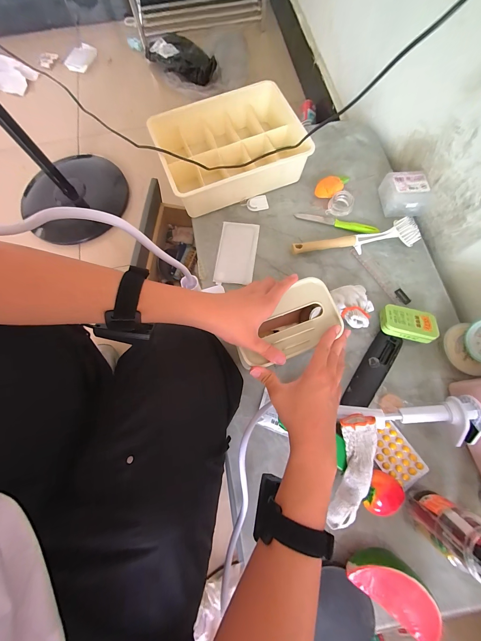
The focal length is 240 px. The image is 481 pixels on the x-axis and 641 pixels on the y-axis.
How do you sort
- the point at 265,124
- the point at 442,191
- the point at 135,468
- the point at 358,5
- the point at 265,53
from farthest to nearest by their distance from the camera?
the point at 265,53 > the point at 358,5 > the point at 265,124 > the point at 442,191 > the point at 135,468

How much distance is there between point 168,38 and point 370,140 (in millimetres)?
1030

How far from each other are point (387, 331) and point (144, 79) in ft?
4.660

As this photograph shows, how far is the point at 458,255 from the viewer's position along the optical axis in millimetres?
483

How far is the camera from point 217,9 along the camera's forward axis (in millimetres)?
1045

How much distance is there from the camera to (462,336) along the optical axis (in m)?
0.452

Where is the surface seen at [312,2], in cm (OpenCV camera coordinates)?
(24.5, -108.9, 82.6)

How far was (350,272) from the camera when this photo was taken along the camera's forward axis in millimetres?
518

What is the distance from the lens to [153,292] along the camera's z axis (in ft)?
0.891

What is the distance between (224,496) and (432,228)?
2.701ft

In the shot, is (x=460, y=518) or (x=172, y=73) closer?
(x=460, y=518)

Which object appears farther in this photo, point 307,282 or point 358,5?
point 358,5

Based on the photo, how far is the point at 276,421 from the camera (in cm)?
43.4

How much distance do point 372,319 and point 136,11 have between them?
1.720 m

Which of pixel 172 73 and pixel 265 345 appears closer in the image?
pixel 265 345

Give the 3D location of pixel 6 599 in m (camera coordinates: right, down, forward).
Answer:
(-0.189, 0.226, 0.195)

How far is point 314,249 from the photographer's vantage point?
1.702 feet

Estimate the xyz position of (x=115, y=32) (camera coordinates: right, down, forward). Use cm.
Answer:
(-54.9, -126.9, 106.3)

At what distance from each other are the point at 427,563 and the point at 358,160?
0.799m

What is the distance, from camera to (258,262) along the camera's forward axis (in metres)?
0.535

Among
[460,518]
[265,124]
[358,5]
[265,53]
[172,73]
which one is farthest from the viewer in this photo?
[265,53]

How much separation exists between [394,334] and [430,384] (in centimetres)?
11.9

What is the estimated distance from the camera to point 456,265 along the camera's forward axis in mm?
492
